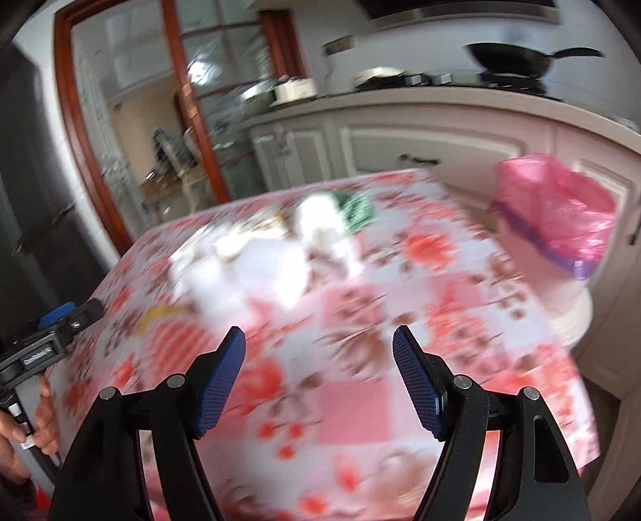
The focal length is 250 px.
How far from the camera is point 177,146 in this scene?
2.331 meters

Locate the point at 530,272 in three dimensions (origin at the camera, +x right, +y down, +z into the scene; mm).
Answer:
(315, 15, 285)

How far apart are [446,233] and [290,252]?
0.707ft

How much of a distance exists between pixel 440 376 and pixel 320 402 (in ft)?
0.437

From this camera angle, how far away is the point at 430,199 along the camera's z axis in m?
0.414

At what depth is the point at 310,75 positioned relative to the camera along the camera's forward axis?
1.456 meters

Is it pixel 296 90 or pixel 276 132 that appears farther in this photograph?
pixel 296 90

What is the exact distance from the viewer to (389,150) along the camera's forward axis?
2.360 feet

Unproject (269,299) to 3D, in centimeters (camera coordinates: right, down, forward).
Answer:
(-5.4, 4.1, 26.4)

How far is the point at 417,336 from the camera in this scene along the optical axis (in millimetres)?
209

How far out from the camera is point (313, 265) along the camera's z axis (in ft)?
1.073

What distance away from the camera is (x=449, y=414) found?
0.202 ft

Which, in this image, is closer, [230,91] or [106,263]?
[106,263]

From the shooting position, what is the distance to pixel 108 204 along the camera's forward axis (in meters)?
1.083

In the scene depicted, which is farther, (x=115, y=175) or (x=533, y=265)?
(x=115, y=175)

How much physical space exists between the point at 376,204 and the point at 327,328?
0.269 m

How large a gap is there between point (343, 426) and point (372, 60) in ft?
5.057

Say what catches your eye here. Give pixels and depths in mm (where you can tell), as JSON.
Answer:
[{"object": "pink bag", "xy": [556, 213]}, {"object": "cloth", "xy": [358, 407], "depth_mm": 170}]
